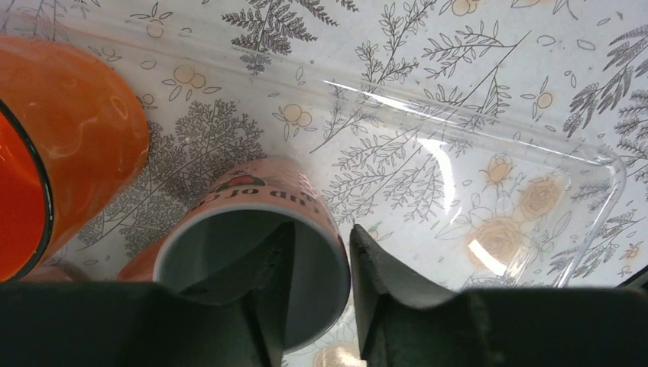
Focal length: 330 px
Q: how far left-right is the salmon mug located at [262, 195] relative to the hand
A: Left 1.9 cm
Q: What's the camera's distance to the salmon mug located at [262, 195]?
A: Around 11.1 cm
